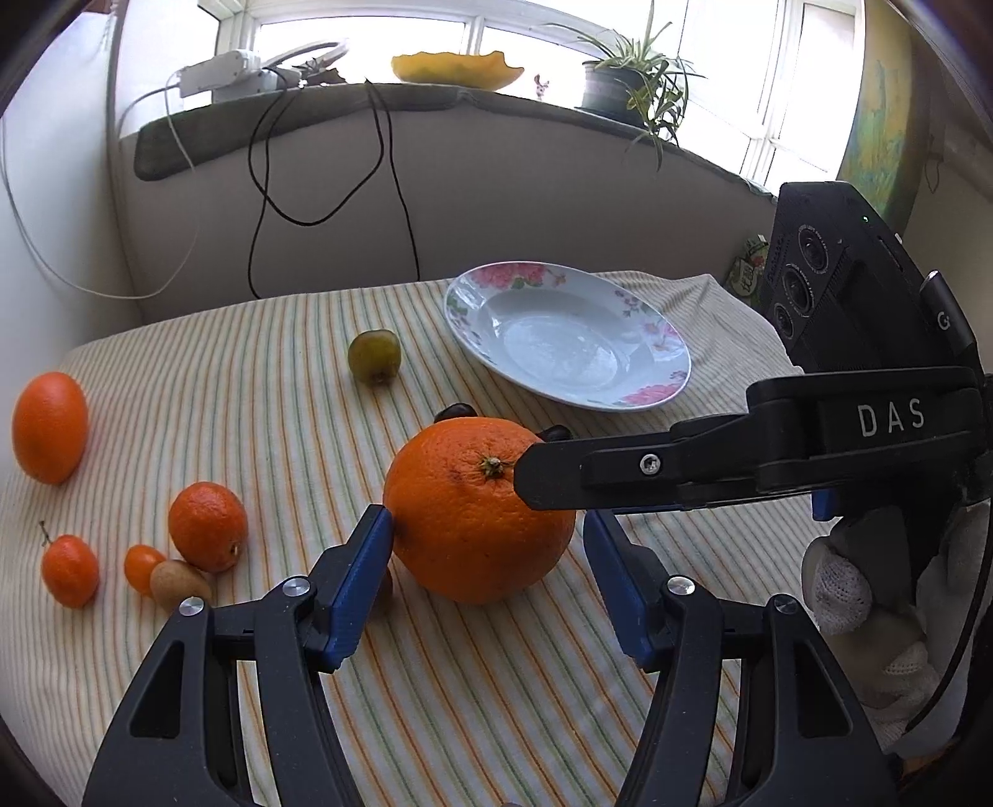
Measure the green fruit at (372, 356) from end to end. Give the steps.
Actual size ≈ 3.2 cm
Opposite edges: (347, 356), (401, 356)
Apparent size = 401 - 347 = 54 px
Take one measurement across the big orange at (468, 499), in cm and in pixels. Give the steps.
Actual size ≈ 6.6 cm
Opposite edges: (432, 425), (514, 592)
Apparent size = √((514 - 432)² + (592 - 425)²) = 186 px
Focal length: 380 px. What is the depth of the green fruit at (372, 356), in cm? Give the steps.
Depth = focal length × actual size / apparent size = 380 × 3.2 / 54 = 22.5 cm
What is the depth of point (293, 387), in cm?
21.1
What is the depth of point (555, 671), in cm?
12.2
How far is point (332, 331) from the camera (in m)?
0.255
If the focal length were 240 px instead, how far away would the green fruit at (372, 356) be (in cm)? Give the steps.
Depth = focal length × actual size / apparent size = 240 × 3.2 / 54 = 14.2 cm
